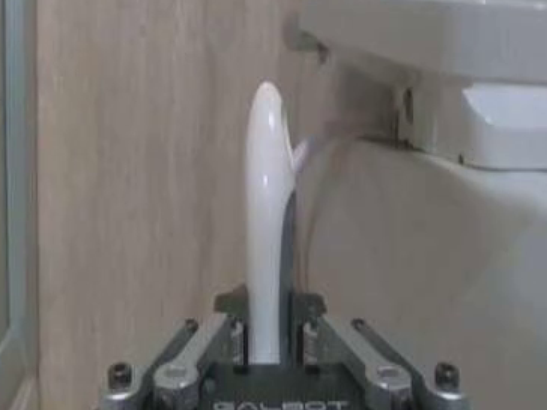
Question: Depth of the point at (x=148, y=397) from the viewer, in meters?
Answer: That's 0.127 meters.

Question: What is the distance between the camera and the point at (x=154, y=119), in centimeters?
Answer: Around 64.1 centimeters.

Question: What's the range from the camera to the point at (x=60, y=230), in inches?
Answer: Maybe 24.5 inches.

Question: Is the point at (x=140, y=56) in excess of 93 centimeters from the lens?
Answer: No

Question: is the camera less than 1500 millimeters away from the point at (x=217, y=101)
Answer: Yes

